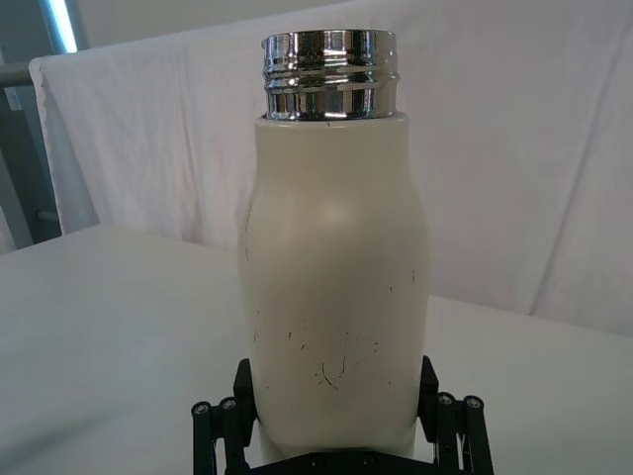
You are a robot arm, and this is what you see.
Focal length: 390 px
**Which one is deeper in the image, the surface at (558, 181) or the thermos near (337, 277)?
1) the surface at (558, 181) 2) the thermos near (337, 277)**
1) the surface at (558, 181)

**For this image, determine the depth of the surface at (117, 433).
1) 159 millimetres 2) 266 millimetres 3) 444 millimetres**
2) 266 millimetres

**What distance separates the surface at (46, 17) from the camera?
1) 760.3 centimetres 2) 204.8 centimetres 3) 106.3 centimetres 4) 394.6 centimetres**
3) 106.3 centimetres

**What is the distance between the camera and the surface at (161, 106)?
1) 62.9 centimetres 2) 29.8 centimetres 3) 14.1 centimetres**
1) 62.9 centimetres

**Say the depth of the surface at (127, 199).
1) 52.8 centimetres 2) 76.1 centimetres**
2) 76.1 centimetres

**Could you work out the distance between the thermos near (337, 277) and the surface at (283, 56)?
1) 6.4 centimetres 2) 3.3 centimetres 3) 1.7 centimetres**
1) 6.4 centimetres

